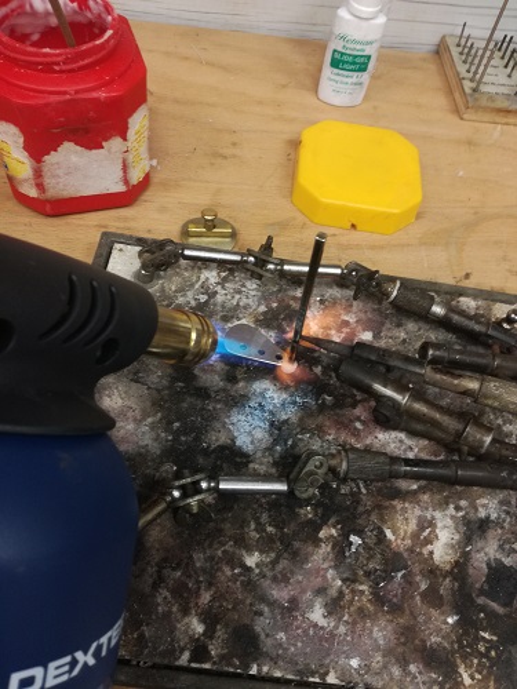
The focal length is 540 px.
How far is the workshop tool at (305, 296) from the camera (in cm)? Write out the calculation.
Edges: (322, 232), (291, 361)
Physical span across the line of sight ~ 5.7 cm
Span in pixels = sqrt((322 - 291)**2 + (361 - 232)**2) = 133 px
Distance from the camera = focal length * physical span / span in pixels = 540 * 5.7 / 133 = 23.1 cm
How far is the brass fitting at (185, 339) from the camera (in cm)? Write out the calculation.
Edges: (156, 329), (216, 346)
Physical span across the line of sight ~ 2.6 cm
Span in pixels = sqrt((216 - 156)**2 + (346 - 329)**2) = 62 px
Distance from the camera = focal length * physical span / span in pixels = 540 * 2.6 / 62 = 22.6 cm
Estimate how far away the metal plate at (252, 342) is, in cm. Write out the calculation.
Edges: (221, 335), (283, 357)
Physical span across the line of sight ~ 3.3 cm
Span in pixels = sqrt((283 - 221)**2 + (357 - 335)**2) = 66 px
Distance from the camera = focal length * physical span / span in pixels = 540 * 3.3 / 66 = 27.0 cm
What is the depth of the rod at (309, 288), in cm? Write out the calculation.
Edges: (322, 232), (291, 361)
Physical span across the line of sight ~ 5.7 cm
Span in pixels = sqrt((322 - 291)**2 + (361 - 232)**2) = 133 px
Distance from the camera = focal length * physical span / span in pixels = 540 * 5.7 / 133 = 23.1 cm
